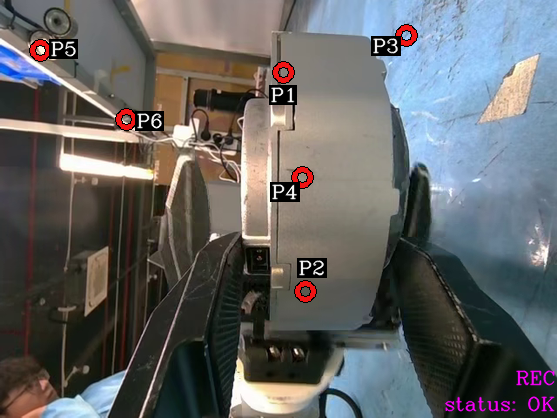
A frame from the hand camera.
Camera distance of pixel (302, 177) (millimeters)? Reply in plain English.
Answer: Pixel (302, 177) is at a depth of 79 mm.
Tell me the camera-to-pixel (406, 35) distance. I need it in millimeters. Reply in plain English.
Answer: Pixel (406, 35) has a depth from the camera of 236 mm.
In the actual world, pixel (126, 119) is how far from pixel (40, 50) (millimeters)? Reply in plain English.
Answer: As the crow flies, pixel (126, 119) to pixel (40, 50) is 459 mm.
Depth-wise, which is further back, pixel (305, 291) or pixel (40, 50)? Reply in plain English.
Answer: Depth comparison of pixel (305, 291) and pixel (40, 50): the farther is pixel (40, 50).
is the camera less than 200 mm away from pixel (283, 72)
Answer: yes
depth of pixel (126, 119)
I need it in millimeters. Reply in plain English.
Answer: Measured from the camera, pixel (126, 119) is 906 mm away.
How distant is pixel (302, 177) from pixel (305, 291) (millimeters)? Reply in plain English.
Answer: The distance of pixel (305, 291) from pixel (302, 177) is about 29 mm.
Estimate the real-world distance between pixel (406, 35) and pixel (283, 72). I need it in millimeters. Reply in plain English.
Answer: In the real scene, pixel (406, 35) and pixel (283, 72) are separated by 193 mm, point to point.
